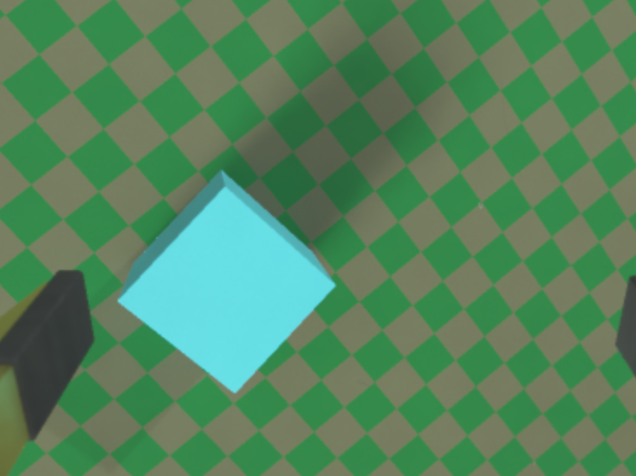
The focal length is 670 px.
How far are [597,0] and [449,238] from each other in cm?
8.2

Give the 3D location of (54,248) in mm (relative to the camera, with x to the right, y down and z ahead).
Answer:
(-70, 3, 183)

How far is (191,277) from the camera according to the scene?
15.4cm

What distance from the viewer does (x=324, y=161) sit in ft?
0.622

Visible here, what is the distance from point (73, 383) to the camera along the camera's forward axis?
0.191 m

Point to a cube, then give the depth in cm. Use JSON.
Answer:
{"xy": [226, 283], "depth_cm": 15.6}

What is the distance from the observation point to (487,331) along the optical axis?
0.209 m

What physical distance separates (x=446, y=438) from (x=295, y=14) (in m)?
0.137

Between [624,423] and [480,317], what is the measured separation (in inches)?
2.66

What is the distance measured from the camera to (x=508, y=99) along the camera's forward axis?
0.195m

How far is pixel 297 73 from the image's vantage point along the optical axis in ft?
0.601

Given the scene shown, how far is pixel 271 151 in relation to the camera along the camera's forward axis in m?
0.187

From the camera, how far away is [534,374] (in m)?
0.215

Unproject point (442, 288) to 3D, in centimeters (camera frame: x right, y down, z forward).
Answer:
(3.8, 1.5, 20.4)

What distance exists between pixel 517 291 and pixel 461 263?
0.021 metres
